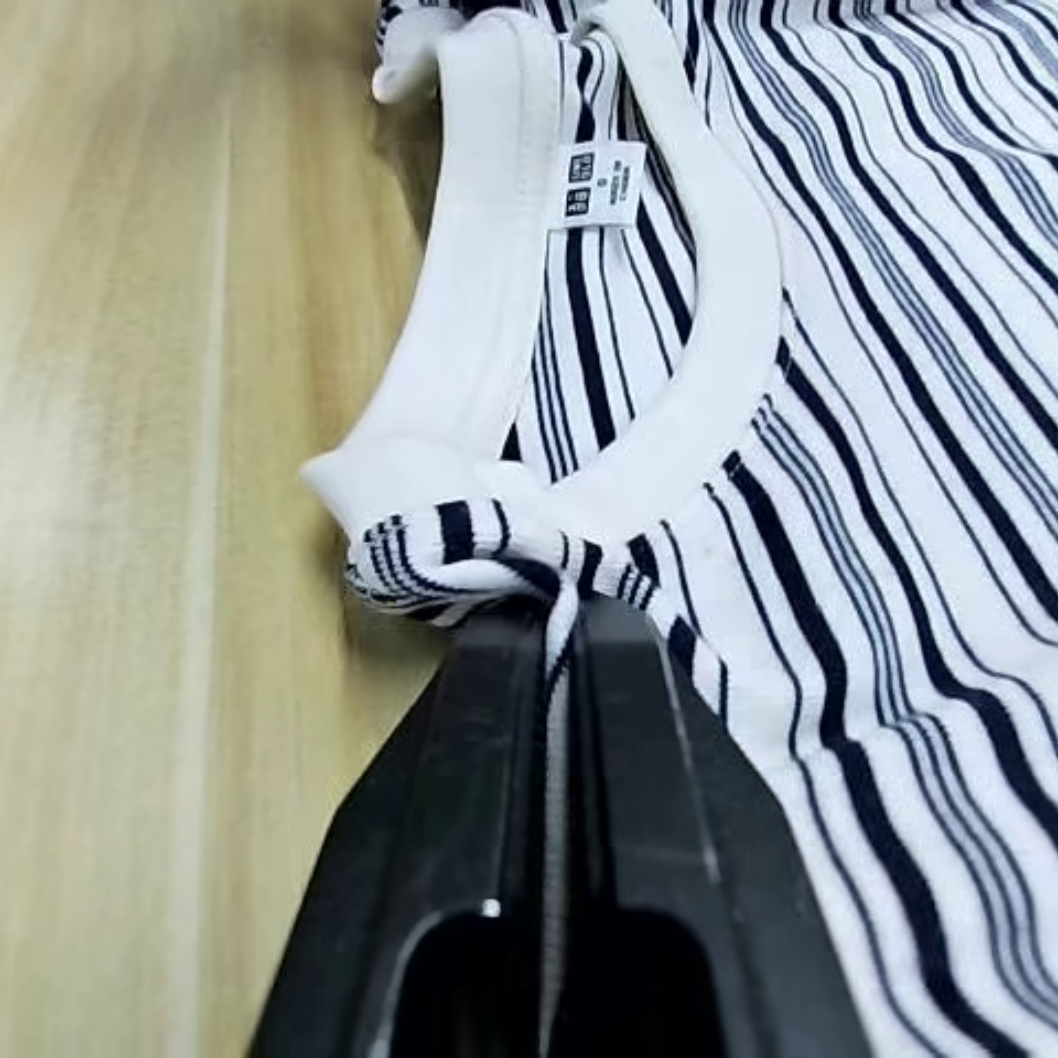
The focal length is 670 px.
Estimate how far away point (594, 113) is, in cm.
14.6
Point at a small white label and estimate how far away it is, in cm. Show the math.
Position in the image: (600, 175)
Opposite edges: (554, 185), (640, 185)
Size in the image = 640 − 554 = 86 px
True size ≈ 1.9 cm
Depth = focal length × true size ÷ size in the image = 670 × 1.9 ÷ 86 = 14.8 cm
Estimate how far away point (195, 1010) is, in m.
0.08
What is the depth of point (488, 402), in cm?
12.6
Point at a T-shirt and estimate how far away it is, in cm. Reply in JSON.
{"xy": [893, 402], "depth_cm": 11.9}
